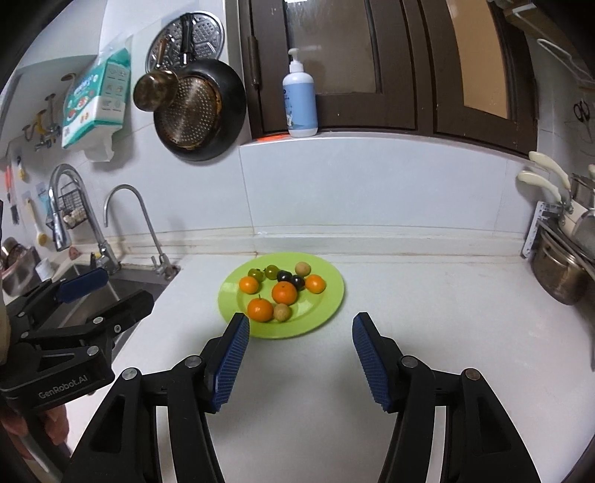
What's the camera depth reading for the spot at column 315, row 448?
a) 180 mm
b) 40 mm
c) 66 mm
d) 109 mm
a) 180 mm
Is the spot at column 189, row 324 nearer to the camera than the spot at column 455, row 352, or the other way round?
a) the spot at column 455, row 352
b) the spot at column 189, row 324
a) the spot at column 455, row 352
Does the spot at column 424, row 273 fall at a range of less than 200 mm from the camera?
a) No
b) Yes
a) No
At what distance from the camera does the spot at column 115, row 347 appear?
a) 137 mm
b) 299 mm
b) 299 mm
